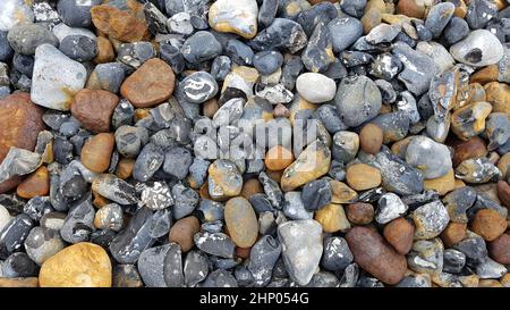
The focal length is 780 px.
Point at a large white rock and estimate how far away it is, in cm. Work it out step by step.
Pixel: (56, 78)
Edges: (51, 45), (60, 109)
Span in the image = √((60 − 51)² + (109 − 45)²) = 65 px
Physical span ≈ 5.6 cm
Depth = focal length × physical span / span in the image = 780 × 5.6 / 65 = 67.2 cm
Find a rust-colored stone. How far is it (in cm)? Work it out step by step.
Pixel: (150, 84)
Edges: (126, 98), (171, 69)
Span in the image = √((171 − 126)² + (98 − 69)²) = 54 px
Physical span ≈ 4.7 cm
Depth = focal length × physical span / span in the image = 780 × 4.7 / 54 = 67.9 cm
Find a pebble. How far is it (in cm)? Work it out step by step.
Pixel: (77, 268)
Edges: (39, 274), (110, 264)
Span in the image = √((110 − 39)² + (274 − 264)²) = 72 px
Physical span ≈ 5.7 cm
Depth = focal length × physical span / span in the image = 780 × 5.7 / 72 = 61.8 cm
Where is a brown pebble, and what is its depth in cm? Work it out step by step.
Pixel: (375, 254)
Edges: (349, 231), (401, 278)
Span in the image = √((401 − 349)² + (278 − 231)²) = 70 px
Physical span ≈ 5.8 cm
Depth = focal length × physical span / span in the image = 780 × 5.8 / 70 = 64.6 cm
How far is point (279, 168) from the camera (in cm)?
66.1
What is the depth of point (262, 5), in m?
0.702
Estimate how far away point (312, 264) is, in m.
0.629
